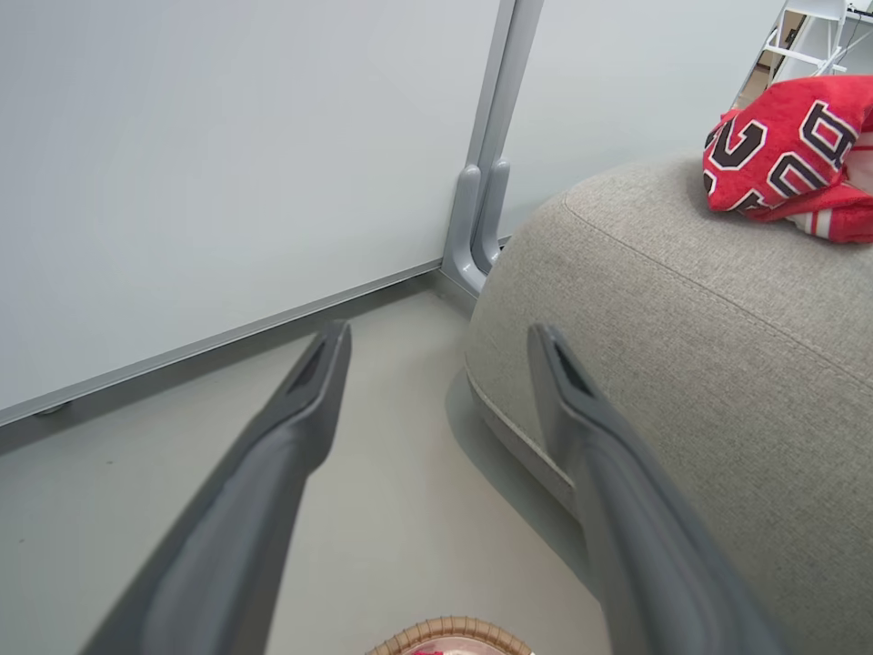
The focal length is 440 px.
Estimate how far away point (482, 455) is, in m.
0.554
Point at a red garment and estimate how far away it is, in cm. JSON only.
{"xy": [807, 153], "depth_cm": 30.1}
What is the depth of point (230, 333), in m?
0.542
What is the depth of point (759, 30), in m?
1.046
